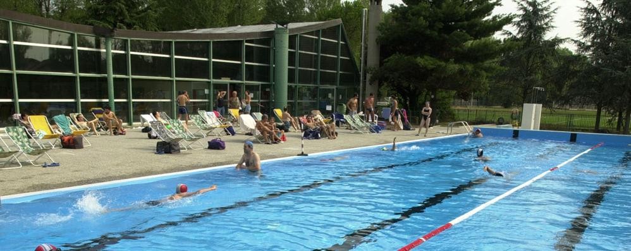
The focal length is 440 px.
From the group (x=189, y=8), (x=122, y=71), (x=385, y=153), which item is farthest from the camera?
(x=189, y=8)

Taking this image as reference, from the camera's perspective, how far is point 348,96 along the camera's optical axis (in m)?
27.4

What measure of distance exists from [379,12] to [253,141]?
1570cm

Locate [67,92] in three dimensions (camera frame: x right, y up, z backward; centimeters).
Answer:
(-901, 120, -1594)

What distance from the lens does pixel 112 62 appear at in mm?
17141

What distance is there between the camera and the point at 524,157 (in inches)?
534

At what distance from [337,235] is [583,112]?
5203cm

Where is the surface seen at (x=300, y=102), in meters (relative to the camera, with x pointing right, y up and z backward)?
(-0.82, 1.30, -24.23)

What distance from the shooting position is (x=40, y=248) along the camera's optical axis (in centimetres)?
396

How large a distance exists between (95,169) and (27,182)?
1401mm

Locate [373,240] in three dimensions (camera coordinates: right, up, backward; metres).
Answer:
(0.79, -1.55, -5.89)

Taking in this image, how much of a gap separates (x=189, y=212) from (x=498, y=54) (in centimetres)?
2162

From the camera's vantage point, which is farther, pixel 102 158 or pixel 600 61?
pixel 600 61

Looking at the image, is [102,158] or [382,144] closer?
[102,158]

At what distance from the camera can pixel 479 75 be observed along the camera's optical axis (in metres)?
23.8

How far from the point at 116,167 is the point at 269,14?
54.1 metres

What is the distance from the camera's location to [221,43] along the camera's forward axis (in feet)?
66.7

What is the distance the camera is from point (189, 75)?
19.5m

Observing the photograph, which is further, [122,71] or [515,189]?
[122,71]

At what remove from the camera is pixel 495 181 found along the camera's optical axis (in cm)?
982

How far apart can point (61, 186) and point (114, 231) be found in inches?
81.0

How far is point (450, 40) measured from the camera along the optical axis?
77.0 ft

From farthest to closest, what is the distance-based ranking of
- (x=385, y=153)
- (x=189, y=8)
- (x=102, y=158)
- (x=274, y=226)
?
(x=189, y=8) → (x=385, y=153) → (x=102, y=158) → (x=274, y=226)
